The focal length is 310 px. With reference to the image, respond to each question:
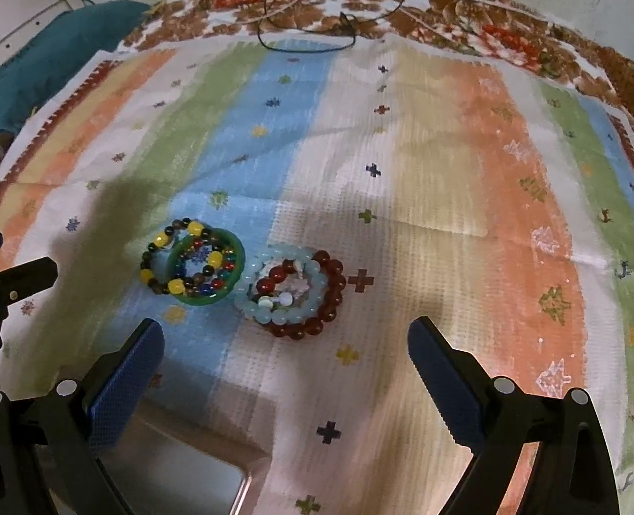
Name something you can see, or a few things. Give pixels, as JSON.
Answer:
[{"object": "bangle", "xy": [205, 269]}]

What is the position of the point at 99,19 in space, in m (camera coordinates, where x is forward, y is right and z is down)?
(0.484, -0.582, -0.648)

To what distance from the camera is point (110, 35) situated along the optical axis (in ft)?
1.719

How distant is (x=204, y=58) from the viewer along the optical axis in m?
0.448

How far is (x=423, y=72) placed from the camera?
389mm

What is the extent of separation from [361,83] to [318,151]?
0.533ft

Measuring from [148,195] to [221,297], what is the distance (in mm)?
155

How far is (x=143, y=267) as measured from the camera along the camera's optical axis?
0.246m

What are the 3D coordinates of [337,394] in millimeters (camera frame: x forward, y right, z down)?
(195, 15, 93)

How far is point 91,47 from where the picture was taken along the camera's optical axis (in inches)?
19.31

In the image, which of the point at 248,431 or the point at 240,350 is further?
the point at 240,350

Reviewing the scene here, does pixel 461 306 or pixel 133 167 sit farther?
pixel 133 167

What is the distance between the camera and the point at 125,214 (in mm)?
282

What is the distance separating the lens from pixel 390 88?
1.195 feet

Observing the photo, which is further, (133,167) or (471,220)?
(133,167)

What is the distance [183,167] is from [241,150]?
2.72 inches

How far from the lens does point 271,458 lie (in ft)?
0.568

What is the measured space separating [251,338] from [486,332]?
0.181 metres
